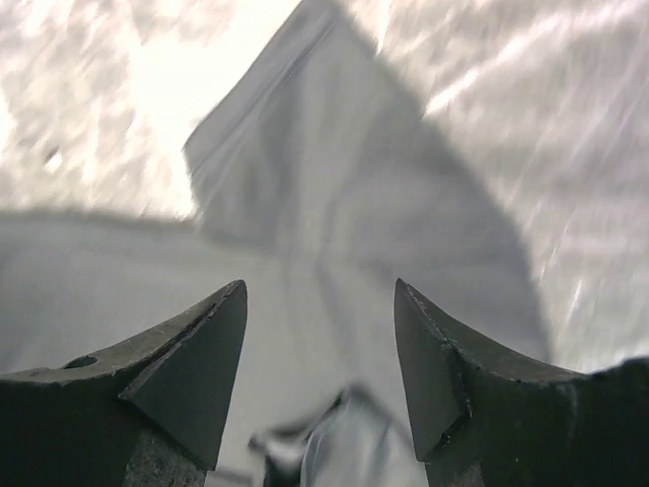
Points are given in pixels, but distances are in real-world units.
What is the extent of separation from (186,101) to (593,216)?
0.763 ft

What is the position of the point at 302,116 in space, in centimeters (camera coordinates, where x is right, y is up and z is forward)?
(-1.7, 6.9, 21.9)

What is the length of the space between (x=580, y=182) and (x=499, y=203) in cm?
4.0

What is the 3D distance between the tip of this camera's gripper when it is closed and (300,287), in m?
0.110

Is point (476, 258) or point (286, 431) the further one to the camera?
point (286, 431)

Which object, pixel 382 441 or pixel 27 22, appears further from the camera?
pixel 382 441

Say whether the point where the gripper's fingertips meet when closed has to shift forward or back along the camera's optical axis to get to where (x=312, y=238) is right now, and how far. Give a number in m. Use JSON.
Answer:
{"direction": "forward", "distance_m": 0.094}

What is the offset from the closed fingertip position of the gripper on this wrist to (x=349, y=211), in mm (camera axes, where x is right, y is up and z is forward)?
(15, 36, 84)

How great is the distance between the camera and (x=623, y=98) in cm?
18.5

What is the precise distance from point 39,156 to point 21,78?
48mm

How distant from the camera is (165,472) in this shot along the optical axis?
0.264 ft

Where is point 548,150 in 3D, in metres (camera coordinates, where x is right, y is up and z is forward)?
(0.109, 0.046, 0.200)

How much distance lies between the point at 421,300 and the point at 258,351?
0.192m

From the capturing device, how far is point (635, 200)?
20.0 centimetres

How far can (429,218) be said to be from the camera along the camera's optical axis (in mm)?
224

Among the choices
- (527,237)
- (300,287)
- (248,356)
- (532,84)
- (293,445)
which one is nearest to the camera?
(532,84)

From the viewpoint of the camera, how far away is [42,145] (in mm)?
260

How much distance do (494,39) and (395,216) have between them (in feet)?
0.328

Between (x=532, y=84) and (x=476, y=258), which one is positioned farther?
(x=476, y=258)

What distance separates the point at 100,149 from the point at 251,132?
10.4 cm

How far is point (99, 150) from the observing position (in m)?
0.252

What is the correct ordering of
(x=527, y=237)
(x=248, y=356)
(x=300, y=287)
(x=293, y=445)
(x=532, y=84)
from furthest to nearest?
(x=293, y=445), (x=248, y=356), (x=300, y=287), (x=527, y=237), (x=532, y=84)

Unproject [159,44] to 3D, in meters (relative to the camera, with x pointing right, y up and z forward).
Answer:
(-0.097, 0.110, 0.221)

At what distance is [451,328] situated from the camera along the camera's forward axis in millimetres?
97

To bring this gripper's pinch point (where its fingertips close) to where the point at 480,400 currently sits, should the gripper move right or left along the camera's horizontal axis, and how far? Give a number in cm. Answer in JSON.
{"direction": "right", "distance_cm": 2.8}

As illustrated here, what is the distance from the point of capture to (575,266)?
0.713ft

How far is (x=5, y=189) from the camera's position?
278 mm
